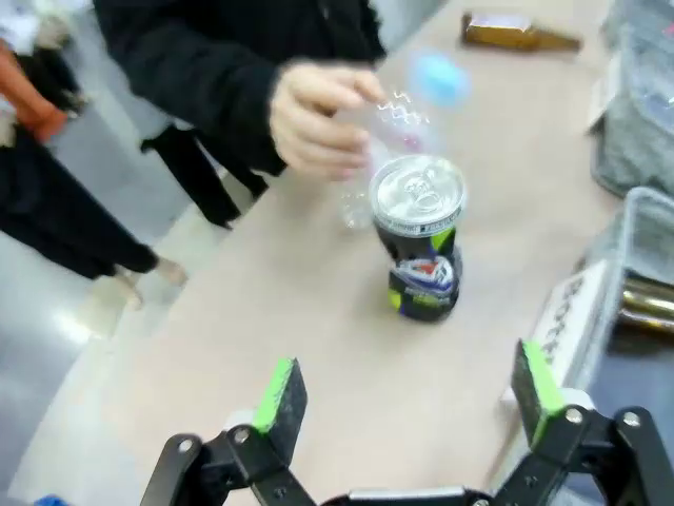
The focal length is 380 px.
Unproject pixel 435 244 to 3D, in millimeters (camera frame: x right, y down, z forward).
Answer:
(54, -8, 207)

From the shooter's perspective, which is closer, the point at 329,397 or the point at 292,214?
the point at 329,397

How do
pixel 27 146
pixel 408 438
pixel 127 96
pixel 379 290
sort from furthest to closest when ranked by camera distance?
pixel 127 96 > pixel 27 146 > pixel 379 290 > pixel 408 438

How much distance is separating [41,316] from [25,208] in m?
1.107

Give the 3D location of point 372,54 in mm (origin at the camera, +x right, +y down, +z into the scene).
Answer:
(58, -342, 575)

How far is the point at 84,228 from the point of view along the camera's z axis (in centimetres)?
97.2

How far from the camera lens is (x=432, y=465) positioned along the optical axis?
0.810 ft

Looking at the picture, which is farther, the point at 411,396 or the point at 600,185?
the point at 600,185

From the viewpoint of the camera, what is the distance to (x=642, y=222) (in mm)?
264

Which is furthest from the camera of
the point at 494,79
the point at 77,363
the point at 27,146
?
the point at 77,363

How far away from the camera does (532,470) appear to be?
67 millimetres

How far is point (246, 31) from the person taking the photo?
463 millimetres

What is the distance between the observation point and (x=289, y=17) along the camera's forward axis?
18.86 inches

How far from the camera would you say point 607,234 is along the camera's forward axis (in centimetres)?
24.8

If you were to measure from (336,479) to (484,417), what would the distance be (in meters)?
0.121

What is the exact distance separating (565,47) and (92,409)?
5.960 ft

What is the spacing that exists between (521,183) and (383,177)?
218mm

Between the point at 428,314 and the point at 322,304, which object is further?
the point at 322,304

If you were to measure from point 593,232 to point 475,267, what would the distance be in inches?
5.34

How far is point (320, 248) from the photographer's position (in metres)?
0.357

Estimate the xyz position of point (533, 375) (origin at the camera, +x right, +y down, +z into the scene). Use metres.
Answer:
(0.062, 0.037, 0.106)

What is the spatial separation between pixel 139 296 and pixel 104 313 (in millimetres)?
212

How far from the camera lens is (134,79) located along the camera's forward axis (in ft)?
1.330
